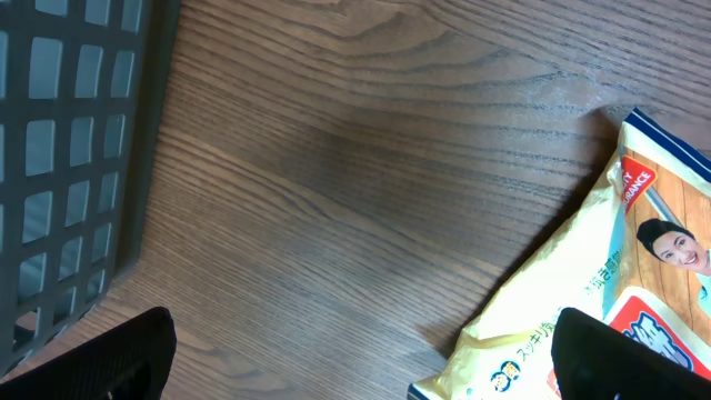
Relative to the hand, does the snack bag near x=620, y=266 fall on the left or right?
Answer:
Right.
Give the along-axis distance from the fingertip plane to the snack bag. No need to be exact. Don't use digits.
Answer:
Three inches.
